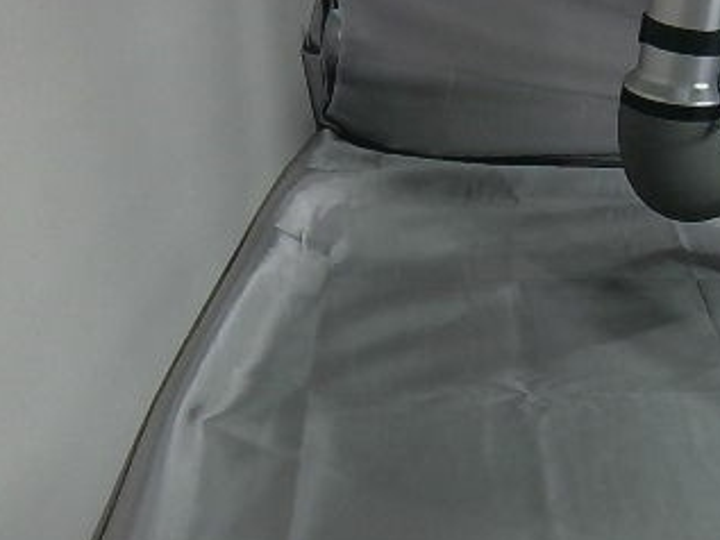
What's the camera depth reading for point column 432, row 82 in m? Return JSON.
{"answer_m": 1.38}
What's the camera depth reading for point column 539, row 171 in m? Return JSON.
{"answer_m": 1.30}
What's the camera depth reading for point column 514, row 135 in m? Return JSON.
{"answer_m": 1.36}
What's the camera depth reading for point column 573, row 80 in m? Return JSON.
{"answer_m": 1.36}
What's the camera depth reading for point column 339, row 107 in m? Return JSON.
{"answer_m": 1.36}
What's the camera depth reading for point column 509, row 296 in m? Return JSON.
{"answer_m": 1.00}
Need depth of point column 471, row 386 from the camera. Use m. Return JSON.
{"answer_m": 0.86}
